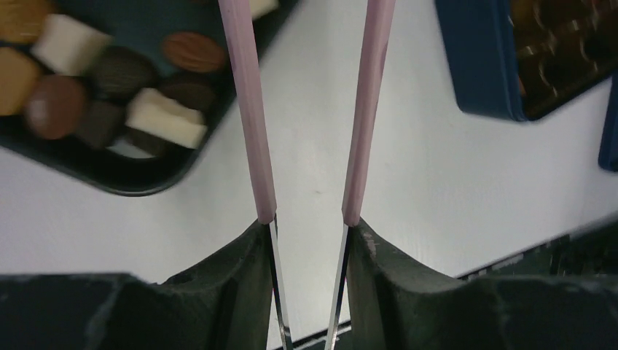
If I poke the black tray @ (138, 22) on its left side, will it slide toward the centre of the photo?
Answer: Yes
If the camera rolled a half turn around its lens axis, which side of the image would the brown gridded insert be on, right or left?
Answer: Left
Coming at the brown gridded insert from the side opposite the gripper: is that from the right or left in the image?
Answer: Right
